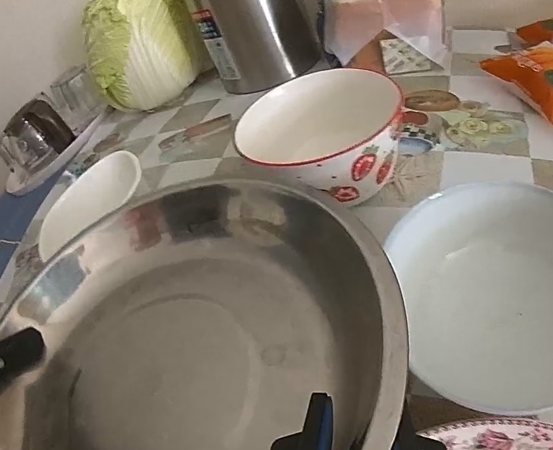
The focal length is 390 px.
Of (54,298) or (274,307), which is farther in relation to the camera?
(54,298)

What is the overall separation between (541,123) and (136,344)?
0.334 meters

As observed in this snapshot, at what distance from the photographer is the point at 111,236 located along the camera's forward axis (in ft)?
0.787

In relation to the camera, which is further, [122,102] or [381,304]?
[122,102]

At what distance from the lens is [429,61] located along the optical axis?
13.64 inches

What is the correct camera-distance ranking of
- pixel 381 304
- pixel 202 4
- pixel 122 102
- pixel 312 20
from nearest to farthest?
pixel 381 304, pixel 202 4, pixel 312 20, pixel 122 102

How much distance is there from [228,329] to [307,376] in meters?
0.050

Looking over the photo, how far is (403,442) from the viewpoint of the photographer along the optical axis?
80 mm

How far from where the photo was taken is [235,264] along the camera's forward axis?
0.208 m

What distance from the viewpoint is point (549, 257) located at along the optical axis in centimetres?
15.3

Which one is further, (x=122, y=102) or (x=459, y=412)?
(x=122, y=102)

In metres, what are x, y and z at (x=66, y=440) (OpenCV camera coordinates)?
(-0.126, 0.111, 0.173)

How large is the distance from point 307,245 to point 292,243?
1.1 cm

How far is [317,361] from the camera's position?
15.2 centimetres

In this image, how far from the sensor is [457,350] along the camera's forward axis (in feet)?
0.519

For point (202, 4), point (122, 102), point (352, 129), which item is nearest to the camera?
point (352, 129)

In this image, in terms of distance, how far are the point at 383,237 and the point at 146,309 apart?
151 mm

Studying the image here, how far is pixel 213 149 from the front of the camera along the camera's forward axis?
38.3 centimetres

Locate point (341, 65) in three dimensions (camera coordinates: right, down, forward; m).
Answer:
(0.059, -0.164, 0.369)

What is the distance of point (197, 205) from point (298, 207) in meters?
0.071

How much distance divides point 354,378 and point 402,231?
0.071m

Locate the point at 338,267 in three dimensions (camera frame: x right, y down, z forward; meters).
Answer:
(0.026, 0.018, 0.160)

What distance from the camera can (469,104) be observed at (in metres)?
0.300
